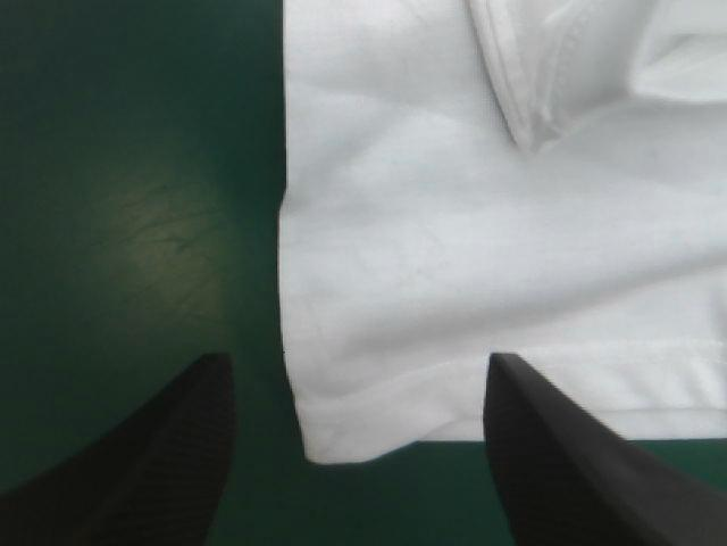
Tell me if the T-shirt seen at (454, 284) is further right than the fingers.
yes
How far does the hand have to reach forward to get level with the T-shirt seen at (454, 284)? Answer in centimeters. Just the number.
4.4
